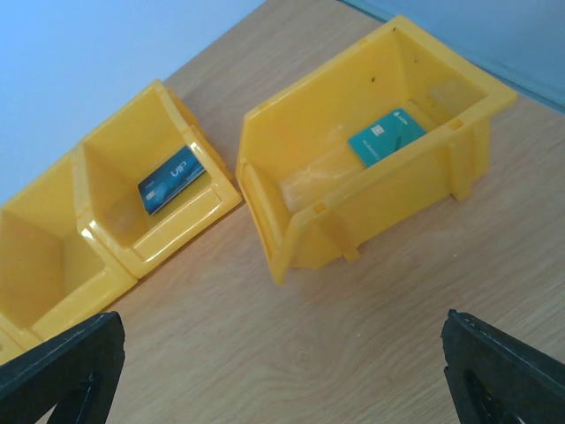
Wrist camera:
**Question:** What is the depth value of point (163, 24)?
(a) 0.50 m (b) 0.26 m (c) 0.14 m (d) 0.94 m
**Answer:** (a)

**Question:** So how far away from us is point (305, 20) in this picture?
(a) 0.95 m (b) 0.45 m
**Answer:** (b)

**Question:** More than 0.8 m between the camera and point (179, 146)?
(a) Yes (b) No
**Answer:** (b)

**Question:** In terms of distance to the camera, which is greater: point (354, 158) or point (108, 314)?
(a) point (108, 314) (b) point (354, 158)
**Answer:** (b)

**Question:** Which of these is closer to the viewer: point (54, 26) or point (267, 352)?
(a) point (267, 352) (b) point (54, 26)
**Answer:** (a)

